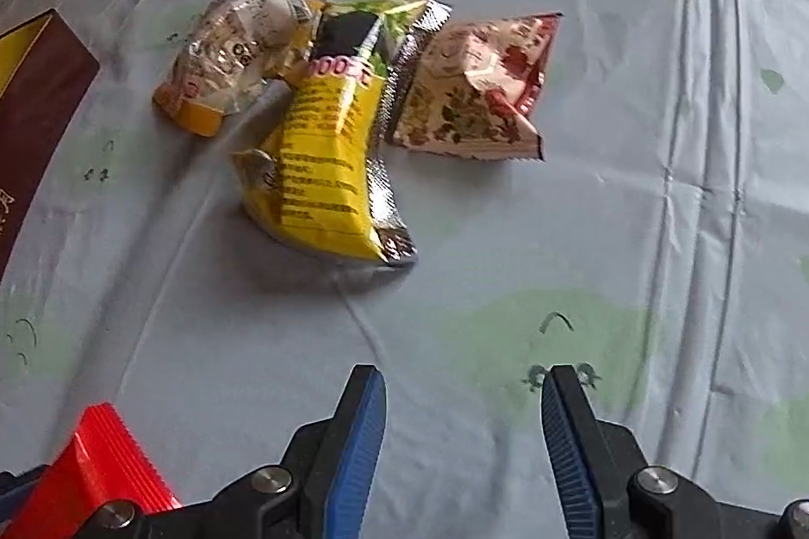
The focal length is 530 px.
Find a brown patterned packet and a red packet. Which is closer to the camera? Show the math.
Brown patterned packet: pixel (481, 73), depth ≈ 17.8 cm
Red packet: pixel (102, 466), depth ≈ 14.1 cm
Compare the depths: 14.1 < 17.8
Answer: red packet
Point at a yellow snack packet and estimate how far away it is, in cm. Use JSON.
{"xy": [318, 186], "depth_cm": 15.9}
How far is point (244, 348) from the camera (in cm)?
16.9
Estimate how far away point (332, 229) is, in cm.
16.1
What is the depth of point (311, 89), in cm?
16.8
